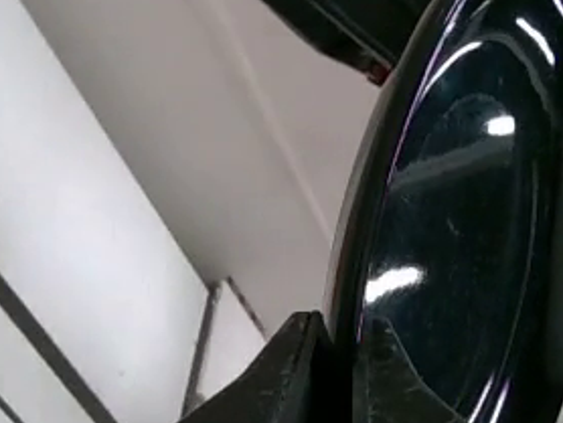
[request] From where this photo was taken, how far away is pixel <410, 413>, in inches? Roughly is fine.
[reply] 4
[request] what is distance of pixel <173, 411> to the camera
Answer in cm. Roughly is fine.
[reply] 71
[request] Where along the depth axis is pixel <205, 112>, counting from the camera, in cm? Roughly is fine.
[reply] 83
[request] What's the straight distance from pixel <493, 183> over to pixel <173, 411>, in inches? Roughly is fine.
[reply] 22
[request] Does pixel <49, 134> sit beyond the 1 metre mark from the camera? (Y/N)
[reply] N
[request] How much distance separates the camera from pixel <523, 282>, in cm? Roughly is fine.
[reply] 21
